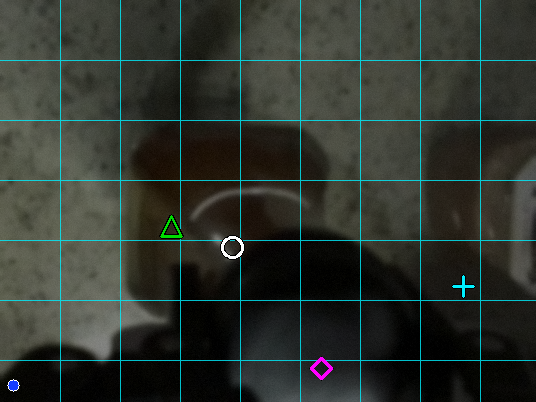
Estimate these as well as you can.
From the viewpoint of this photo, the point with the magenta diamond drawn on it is 13.9 centimetres away.
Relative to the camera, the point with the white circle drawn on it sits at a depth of 17.2 centimetres.
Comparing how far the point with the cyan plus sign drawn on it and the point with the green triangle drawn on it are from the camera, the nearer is the point with the green triangle drawn on it.
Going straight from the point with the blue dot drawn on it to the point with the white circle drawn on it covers 7.4 centimetres.
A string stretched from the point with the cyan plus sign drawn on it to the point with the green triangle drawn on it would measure 23.8 centimetres.
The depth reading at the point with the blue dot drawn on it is 10.7 centimetres.
